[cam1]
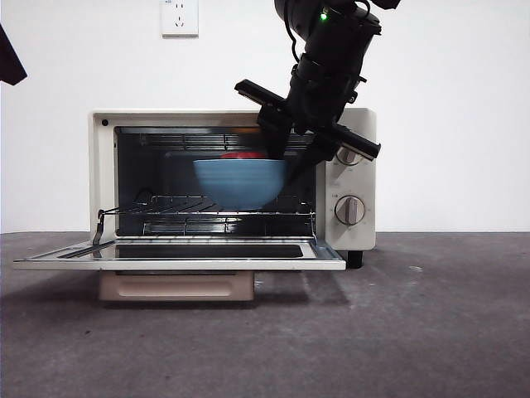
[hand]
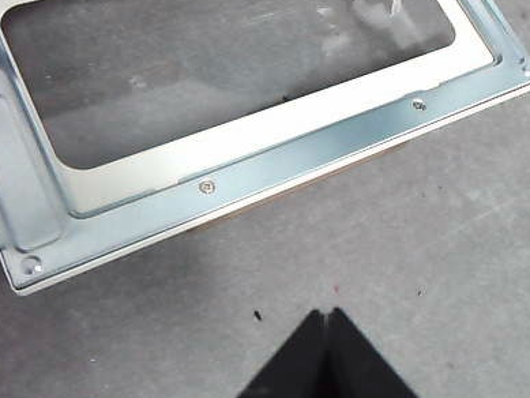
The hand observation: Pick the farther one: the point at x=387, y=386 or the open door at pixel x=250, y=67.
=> open door at pixel x=250, y=67
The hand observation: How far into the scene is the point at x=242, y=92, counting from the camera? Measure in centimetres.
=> 35.4
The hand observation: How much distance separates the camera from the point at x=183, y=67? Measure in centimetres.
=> 35.2
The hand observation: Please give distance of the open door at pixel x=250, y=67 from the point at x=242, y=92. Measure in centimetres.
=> 1.8
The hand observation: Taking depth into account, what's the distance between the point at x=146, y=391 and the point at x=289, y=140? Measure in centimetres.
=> 13.2
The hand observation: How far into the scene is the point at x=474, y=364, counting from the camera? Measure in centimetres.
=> 32.2
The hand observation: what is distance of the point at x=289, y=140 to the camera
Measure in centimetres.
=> 30.2
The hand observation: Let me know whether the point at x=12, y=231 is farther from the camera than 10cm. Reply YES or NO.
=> YES
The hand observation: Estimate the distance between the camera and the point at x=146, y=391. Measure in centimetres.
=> 29.0
